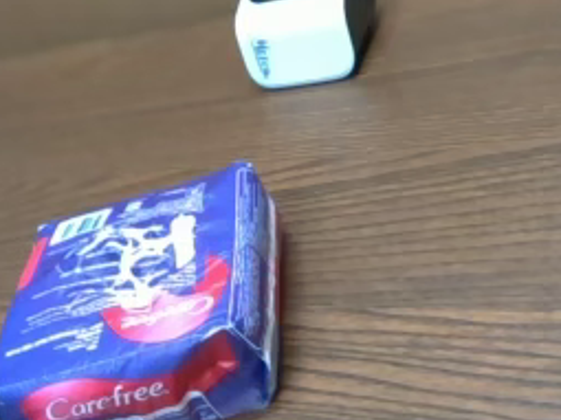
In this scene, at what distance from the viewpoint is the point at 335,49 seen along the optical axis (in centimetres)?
51.1

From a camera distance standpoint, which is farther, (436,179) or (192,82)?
(192,82)

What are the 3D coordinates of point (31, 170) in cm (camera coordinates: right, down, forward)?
(-20.3, -3.4, 60.0)

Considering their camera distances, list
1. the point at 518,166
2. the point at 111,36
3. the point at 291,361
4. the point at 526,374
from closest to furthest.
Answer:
the point at 526,374
the point at 291,361
the point at 518,166
the point at 111,36

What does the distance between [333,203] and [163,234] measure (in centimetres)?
11.3

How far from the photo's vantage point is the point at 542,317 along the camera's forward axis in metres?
0.30

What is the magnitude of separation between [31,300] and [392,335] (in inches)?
6.61

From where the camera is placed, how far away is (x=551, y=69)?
1.434 feet

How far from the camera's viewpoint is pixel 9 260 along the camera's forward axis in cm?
49.9

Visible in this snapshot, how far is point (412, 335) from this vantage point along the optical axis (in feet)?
1.05

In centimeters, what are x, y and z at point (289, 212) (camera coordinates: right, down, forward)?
(0.6, 0.0, 42.4)

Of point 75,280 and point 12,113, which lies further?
point 12,113

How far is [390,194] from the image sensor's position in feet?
1.32

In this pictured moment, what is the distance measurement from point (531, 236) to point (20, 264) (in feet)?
1.09

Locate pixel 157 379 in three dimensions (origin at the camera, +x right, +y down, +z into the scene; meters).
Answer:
(-0.048, 0.066, 0.294)

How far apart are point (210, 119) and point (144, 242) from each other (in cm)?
22.8

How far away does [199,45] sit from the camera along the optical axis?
68.5 centimetres

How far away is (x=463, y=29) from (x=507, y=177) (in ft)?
0.61

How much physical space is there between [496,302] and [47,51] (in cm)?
67.5

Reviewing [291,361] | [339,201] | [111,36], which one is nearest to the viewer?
[291,361]

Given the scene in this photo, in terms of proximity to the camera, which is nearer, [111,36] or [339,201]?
[339,201]

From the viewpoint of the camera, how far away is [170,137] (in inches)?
21.89

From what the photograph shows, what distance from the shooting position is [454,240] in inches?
13.99
